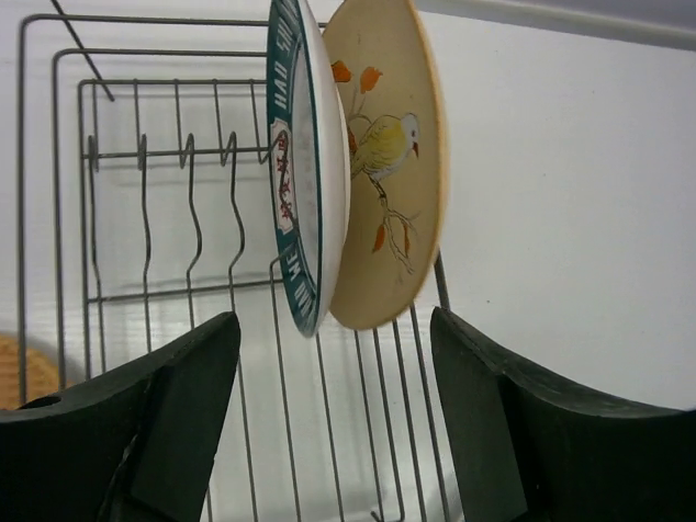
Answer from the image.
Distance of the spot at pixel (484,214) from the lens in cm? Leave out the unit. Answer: 40.5
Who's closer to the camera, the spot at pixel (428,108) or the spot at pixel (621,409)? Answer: spot at pixel (621,409)
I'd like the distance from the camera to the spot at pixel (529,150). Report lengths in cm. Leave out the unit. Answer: 43.1
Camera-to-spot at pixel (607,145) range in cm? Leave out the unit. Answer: 45.4
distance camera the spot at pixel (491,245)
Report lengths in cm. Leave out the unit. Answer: 40.0
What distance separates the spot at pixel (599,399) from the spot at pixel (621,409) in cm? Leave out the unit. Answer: 0.9
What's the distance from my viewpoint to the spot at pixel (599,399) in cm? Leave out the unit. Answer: 7.3
